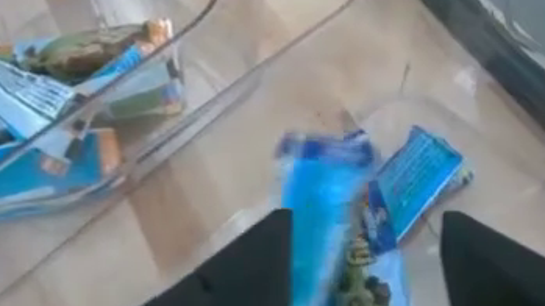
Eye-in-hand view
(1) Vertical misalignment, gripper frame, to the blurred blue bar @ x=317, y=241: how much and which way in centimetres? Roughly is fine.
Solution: Offset is 6 centimeters down.
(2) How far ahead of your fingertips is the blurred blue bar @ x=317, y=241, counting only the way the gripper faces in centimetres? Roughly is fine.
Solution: Close to 10 centimeters.
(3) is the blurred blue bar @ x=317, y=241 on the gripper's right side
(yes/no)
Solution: no
